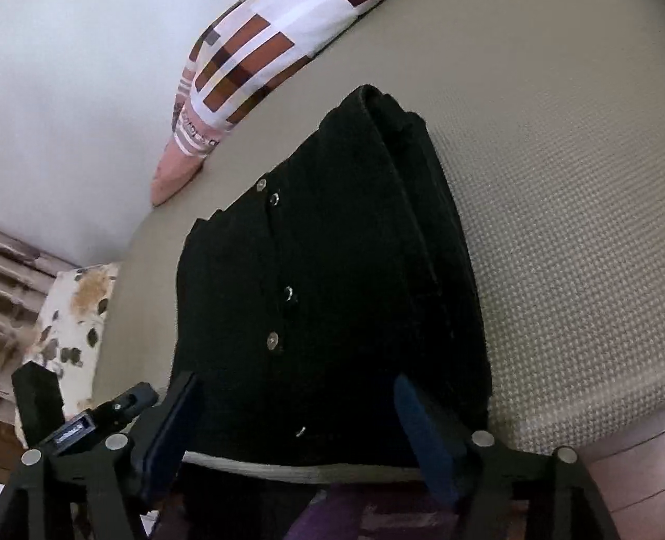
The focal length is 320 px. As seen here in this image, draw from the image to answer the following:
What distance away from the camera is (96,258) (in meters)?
1.064

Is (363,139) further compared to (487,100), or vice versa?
(487,100)

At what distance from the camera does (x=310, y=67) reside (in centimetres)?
40.4

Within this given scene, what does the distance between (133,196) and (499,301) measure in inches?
40.24

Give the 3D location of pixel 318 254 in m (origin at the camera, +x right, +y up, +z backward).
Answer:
(-0.007, 0.008, -0.160)

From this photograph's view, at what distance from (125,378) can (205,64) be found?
56.8 cm

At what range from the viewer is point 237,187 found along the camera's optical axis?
1.271 feet

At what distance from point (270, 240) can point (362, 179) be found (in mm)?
73

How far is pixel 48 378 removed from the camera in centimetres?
23.6

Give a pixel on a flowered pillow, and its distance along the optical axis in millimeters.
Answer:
(74, 323), 695 millimeters

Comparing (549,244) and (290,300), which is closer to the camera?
(549,244)

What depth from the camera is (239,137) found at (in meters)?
0.454

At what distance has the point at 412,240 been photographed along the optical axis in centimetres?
12.4

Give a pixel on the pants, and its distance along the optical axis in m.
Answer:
[330,280], 0.150 m

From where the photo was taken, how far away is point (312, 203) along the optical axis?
171mm

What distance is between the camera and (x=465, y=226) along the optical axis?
163 millimetres

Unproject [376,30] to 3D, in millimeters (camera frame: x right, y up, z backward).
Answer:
(66, 311, -332)

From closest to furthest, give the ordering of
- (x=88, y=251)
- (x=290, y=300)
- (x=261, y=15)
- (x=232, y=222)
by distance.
(x=290, y=300)
(x=232, y=222)
(x=261, y=15)
(x=88, y=251)

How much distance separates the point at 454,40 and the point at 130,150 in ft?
2.703
